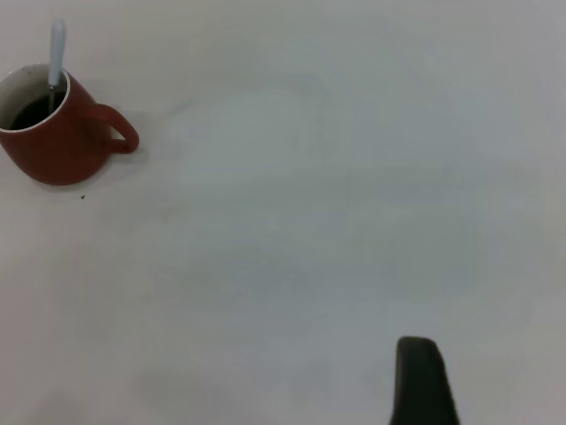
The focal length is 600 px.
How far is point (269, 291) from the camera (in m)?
0.521
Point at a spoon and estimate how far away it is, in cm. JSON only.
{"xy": [55, 65], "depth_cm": 56.4}
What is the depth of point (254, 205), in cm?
56.5
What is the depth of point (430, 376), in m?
0.107
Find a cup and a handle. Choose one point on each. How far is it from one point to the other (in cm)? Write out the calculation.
Cup: at (64, 149), depth ≈ 56.4 cm
Handle: at (100, 112), depth ≈ 56.3 cm
Offset in the image plane ≈ 4.8 cm
Depth offset = 56.4 − 56.3 = 0.1 cm
Total distance = √(offset in the image plane² + depth offset²) = √(4.8² + 0.1²) = 4.8 cm
